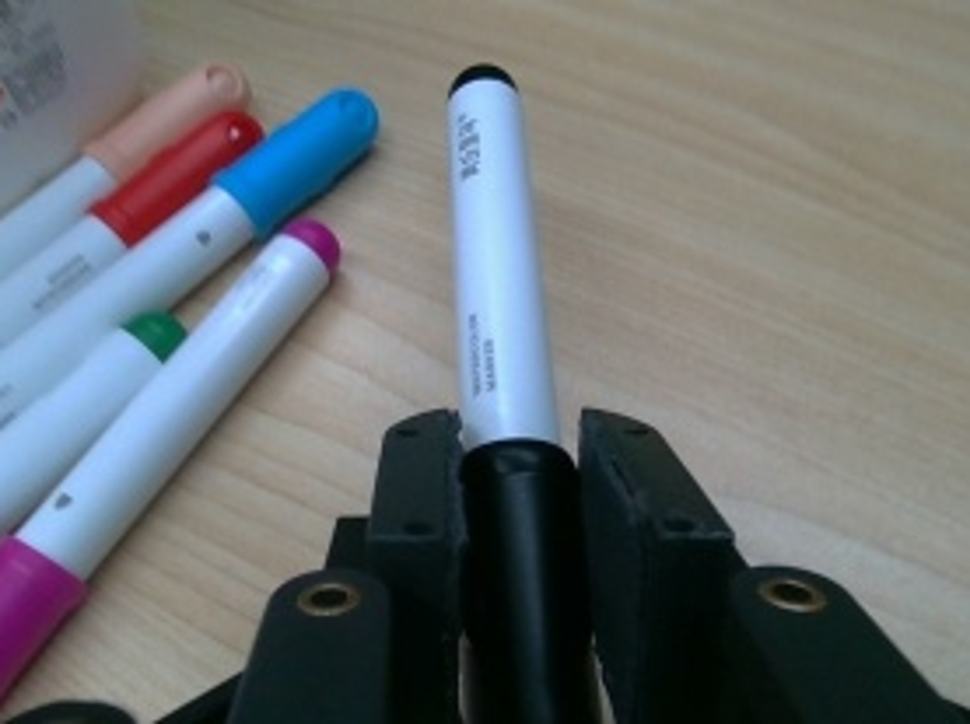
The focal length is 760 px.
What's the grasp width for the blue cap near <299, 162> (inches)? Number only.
0.7
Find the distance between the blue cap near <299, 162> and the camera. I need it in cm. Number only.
17.8
